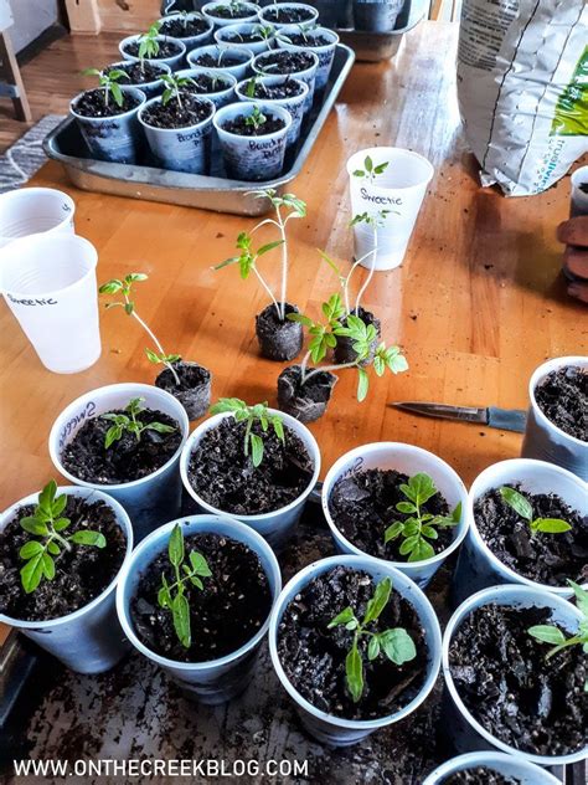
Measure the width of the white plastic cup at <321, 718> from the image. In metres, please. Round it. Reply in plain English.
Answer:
That'd be about 0.10 m.
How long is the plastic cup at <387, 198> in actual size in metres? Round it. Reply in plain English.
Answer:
My estimate is 0.11 m.
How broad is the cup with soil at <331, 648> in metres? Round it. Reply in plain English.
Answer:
About 0.10 m across.
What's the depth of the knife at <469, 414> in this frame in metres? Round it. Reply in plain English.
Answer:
0.66 m.
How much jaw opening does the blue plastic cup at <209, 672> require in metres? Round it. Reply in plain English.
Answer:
Approximately 0.09 m.
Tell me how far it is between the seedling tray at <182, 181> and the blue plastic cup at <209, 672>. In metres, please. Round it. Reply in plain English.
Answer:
It comes to 0.49 m.
